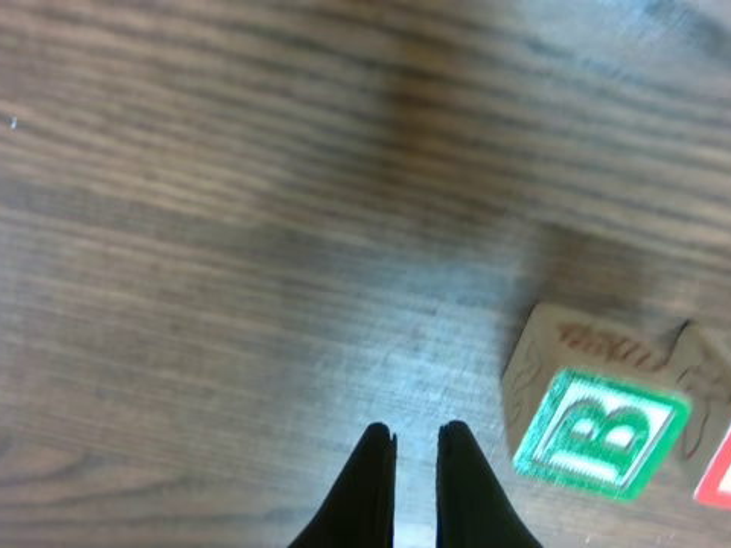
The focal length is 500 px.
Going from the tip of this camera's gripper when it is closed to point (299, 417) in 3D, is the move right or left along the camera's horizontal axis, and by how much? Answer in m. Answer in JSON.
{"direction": "left", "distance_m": 0.027}

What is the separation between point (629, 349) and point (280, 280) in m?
0.089

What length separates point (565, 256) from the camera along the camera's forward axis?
117 mm

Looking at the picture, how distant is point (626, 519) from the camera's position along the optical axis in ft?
0.473

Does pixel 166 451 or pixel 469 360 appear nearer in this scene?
pixel 469 360

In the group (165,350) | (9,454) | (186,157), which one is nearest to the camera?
(186,157)

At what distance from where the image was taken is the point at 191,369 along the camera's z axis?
150mm

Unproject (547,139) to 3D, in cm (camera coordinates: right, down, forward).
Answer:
(4.1, -3.0, 10.7)

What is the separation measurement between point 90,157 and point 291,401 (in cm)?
8.3

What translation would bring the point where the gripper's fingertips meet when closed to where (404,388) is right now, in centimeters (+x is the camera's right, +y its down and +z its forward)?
(0.4, -0.2, 4.5)

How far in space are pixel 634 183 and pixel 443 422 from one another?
0.268ft

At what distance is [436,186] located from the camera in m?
0.116

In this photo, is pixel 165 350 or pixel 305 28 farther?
pixel 165 350

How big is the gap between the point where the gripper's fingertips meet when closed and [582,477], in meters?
0.041

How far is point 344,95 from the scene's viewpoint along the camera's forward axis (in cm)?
11.2

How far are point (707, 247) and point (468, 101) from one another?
2.60 inches

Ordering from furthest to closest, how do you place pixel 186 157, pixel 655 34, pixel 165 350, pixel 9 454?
pixel 9 454 > pixel 165 350 > pixel 186 157 > pixel 655 34

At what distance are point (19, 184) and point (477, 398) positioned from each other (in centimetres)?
13.4

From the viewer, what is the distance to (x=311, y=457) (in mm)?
155

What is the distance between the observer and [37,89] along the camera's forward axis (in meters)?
0.125

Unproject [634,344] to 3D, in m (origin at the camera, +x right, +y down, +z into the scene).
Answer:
(0.066, 0.017, 0.115)

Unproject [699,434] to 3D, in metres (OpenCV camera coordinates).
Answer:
(0.074, 0.036, 0.103)

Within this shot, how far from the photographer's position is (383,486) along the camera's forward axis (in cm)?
7.1

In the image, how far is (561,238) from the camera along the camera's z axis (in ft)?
0.377

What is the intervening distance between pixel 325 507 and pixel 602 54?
0.328 feet

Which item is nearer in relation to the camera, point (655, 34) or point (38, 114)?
point (655, 34)

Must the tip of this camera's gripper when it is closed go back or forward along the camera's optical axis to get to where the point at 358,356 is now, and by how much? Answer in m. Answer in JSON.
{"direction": "forward", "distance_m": 0.043}
